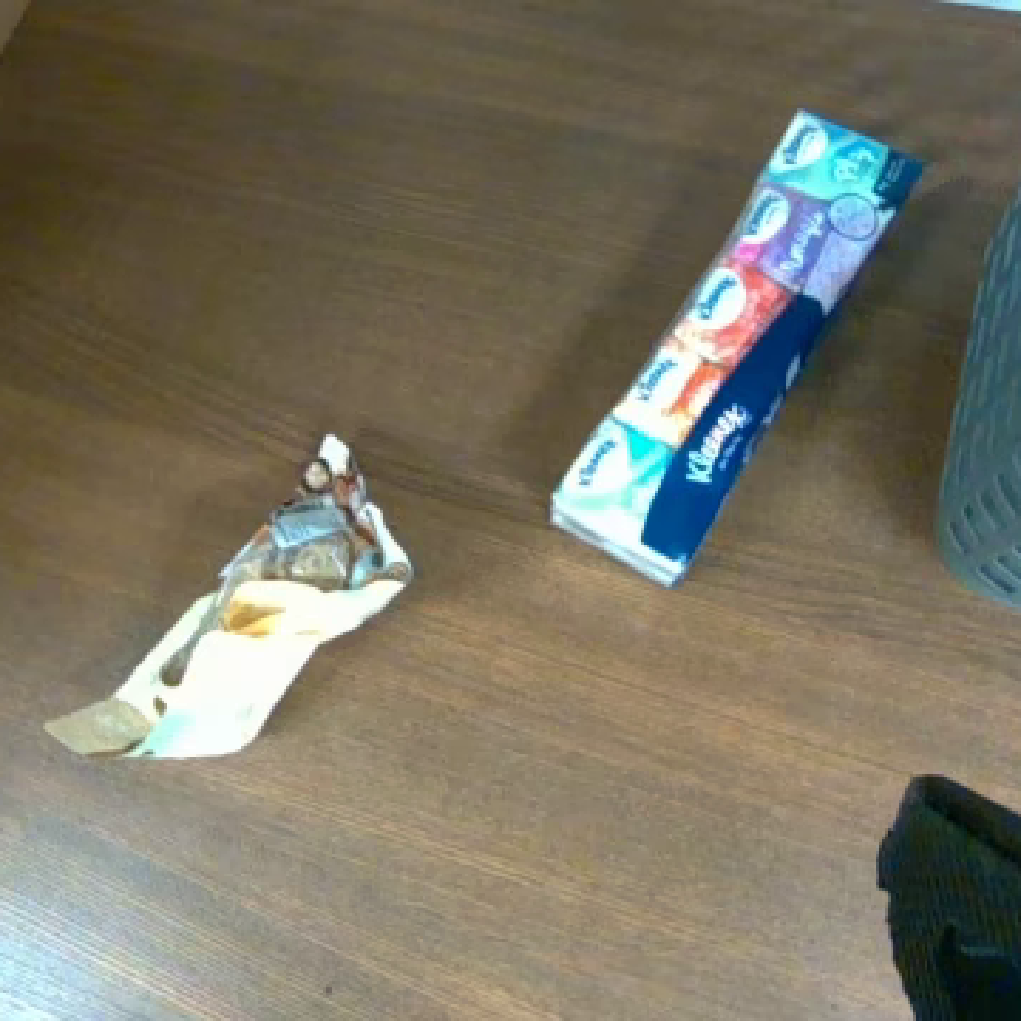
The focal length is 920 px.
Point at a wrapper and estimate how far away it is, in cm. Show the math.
Pixel: (319, 571)
Endpoints: (125, 757), (373, 504)
Span in the image = sqrt((373 - 125)^2 + (757 - 504)^2) = 354 px
Actual span ≈ 17.2 cm
Depth = focal length * actual span / span in the image = 920 * 17.2 / 354 = 44.7 cm
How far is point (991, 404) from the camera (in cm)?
39.7
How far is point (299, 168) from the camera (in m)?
0.614
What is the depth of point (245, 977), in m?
0.460
